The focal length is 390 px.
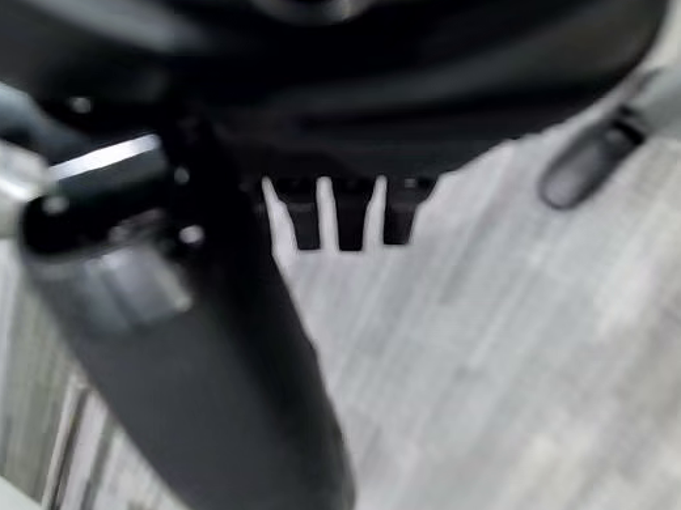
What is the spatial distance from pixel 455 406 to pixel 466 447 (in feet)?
0.261

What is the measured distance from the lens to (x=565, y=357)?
595 mm

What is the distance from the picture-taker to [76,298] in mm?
48

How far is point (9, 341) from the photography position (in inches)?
33.89

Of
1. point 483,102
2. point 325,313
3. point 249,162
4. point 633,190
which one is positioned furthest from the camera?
point 325,313

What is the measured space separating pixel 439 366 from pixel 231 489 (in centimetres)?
62.8

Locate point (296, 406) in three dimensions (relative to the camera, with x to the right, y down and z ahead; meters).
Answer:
(-0.007, 0.024, 0.064)

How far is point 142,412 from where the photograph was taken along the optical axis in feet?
0.182

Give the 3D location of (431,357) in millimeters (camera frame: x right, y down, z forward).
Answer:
(149, 169, 647)

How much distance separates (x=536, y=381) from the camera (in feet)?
2.010

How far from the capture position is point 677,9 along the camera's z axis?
456mm

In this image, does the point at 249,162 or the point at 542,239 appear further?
the point at 542,239

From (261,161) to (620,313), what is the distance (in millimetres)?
653

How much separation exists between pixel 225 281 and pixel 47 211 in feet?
0.080

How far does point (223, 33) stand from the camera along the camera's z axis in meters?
0.044

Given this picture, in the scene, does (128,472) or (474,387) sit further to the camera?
(128,472)

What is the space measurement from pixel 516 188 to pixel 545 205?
4.6cm

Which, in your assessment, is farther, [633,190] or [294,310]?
[633,190]

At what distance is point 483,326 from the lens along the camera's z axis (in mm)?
613

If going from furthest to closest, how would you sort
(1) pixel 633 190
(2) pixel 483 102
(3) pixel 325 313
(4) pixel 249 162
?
(3) pixel 325 313 > (1) pixel 633 190 > (4) pixel 249 162 > (2) pixel 483 102

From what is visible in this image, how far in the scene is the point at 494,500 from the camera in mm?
672

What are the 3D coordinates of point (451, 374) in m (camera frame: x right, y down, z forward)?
(0.181, 0.196, 0.644)

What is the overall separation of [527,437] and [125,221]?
2.405 ft
